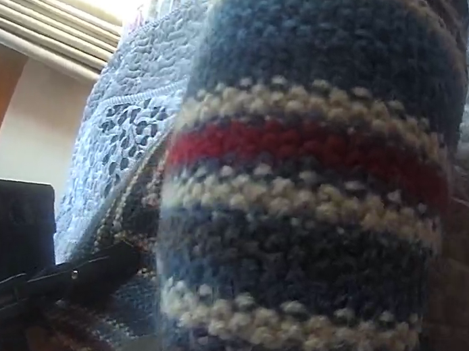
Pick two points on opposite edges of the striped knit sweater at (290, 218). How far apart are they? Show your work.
True span ≈ 6.5 cm
Opposite edges: (160, 201), (440, 239)
Span in the image = sqrt((440 - 160)^2 + (239 - 201)^2) = 283 px
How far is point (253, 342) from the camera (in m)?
0.07
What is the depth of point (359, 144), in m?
0.08
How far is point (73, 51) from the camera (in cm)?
124.6
